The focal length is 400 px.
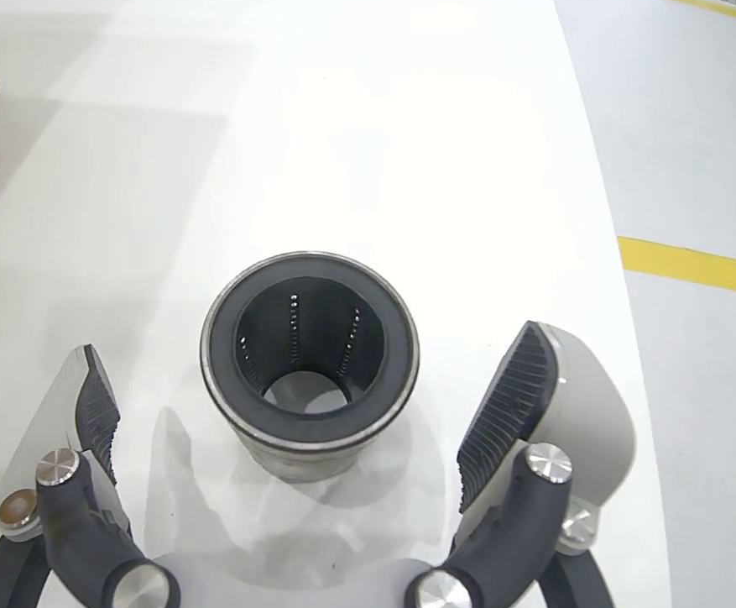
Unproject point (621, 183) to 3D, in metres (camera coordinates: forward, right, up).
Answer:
(1.209, 0.688, 0.324)

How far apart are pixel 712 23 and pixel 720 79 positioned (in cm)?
40.0

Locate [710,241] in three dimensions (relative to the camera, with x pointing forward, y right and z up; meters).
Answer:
(1.152, 0.874, 0.157)

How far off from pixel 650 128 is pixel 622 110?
0.100 metres

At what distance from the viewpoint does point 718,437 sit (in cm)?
89.9

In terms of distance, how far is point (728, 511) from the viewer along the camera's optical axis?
0.829 metres

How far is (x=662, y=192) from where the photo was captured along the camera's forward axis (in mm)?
1213

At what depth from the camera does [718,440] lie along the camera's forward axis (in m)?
0.896

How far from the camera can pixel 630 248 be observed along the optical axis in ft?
3.624

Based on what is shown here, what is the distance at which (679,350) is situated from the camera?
3.230 feet

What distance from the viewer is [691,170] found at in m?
1.268

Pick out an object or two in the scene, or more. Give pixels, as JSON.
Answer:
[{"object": "dark hollow metal cylinder", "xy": [310, 374]}]

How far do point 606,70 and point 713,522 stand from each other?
1.346m

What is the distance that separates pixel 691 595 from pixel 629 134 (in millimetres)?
1163

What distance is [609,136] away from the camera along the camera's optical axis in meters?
1.293
